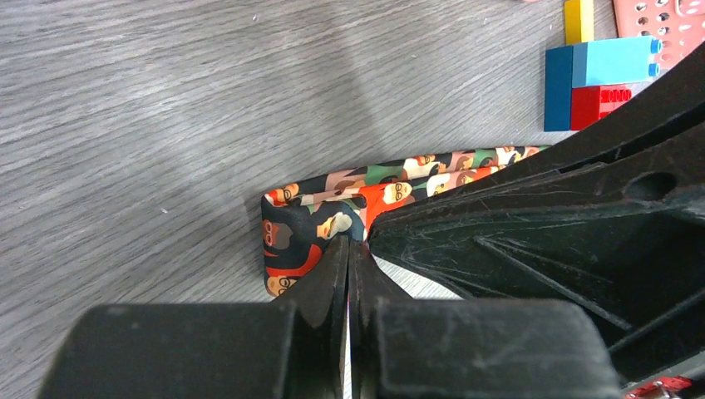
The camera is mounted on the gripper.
Left or right: which direction should I push the red block @ (595, 100) to close its gap with the photo's centre line? left
Hit the blue block @ (613, 61) sideways toward the farthest side edge of the frame. Which way is that, right or left? left
